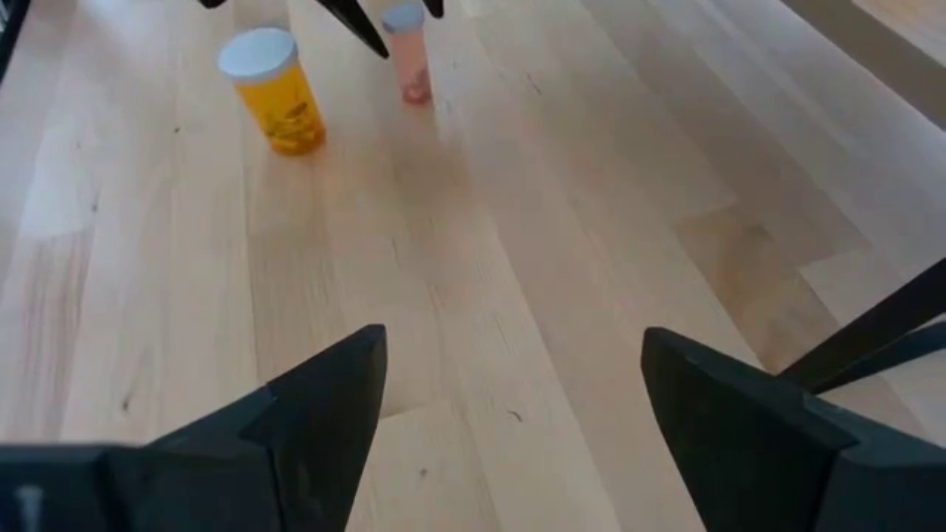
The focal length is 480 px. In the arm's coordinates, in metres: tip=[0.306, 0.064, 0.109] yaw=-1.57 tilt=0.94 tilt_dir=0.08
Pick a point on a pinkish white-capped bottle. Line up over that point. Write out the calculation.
Pinkish white-capped bottle: pixel (405, 52)
Where the gripper would land: (524, 459)
Error right in the image ~ -0.061 m
Error up in the image ~ 0.235 m
Image right, in the arm's axes = (cos(yaw), sin(yaw)) = (cos(-1.57), sin(-1.57)) = (0.001, -1.000)
Image up, in the arm's axes = (-sin(yaw), cos(yaw)) = (1.000, 0.001)
Move = error right * image right + error up * image up = -0.061 * (0.001, -1.000) + 0.235 * (1.000, 0.001) = (0.235, 0.061) m
Goal = tip + move = (0.306, 0.064) + (0.235, 0.061) = (0.541, 0.125) m
Length of the move = sqrt(0.235**2 + 0.061**2) = 0.243 m
Already lined up (within 0.02 m)? 0.243 >= 0.02, so no
